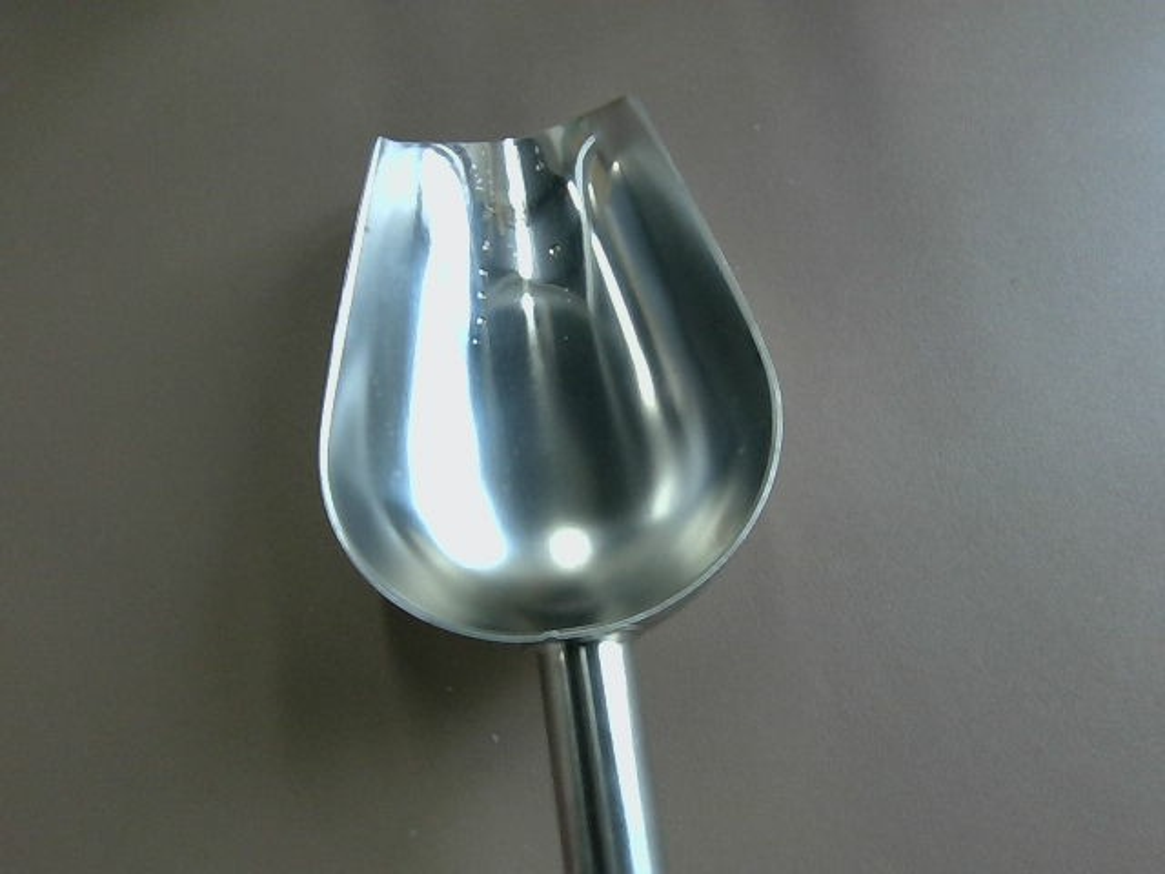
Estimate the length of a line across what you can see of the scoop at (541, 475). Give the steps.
Actual size ~ 8.8 cm
Endpoints: (322, 442), (759, 509)
Size in pixels = sqrt((759 - 322)**2 + (509 - 442)**2) = 442 px
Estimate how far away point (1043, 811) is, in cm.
18.6
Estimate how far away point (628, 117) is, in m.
0.209
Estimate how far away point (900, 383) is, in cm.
21.3
